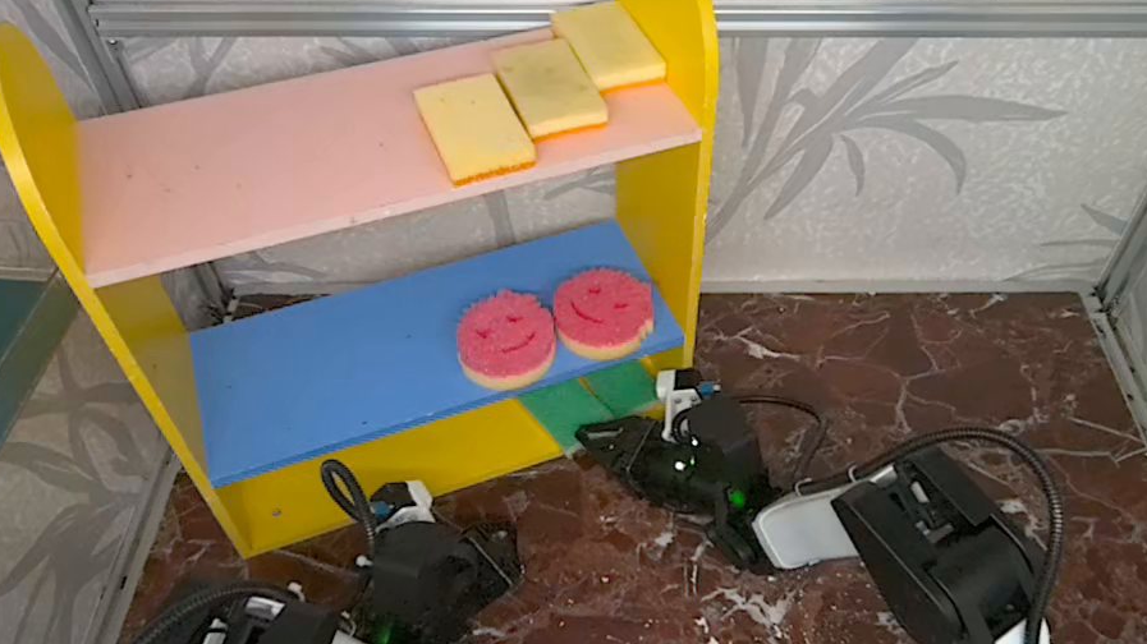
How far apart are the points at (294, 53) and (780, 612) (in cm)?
78.4
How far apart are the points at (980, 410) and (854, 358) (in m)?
0.160
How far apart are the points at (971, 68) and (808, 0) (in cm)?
21.5
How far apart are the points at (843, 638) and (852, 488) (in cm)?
31.1
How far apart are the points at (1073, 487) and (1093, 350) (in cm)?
22.7
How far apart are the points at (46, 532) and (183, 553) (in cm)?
12.8
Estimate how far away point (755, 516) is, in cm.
85.0
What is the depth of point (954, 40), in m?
1.021
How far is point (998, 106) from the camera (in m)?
1.081
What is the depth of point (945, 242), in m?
1.233
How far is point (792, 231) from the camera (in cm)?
122.1
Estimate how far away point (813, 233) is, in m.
1.221
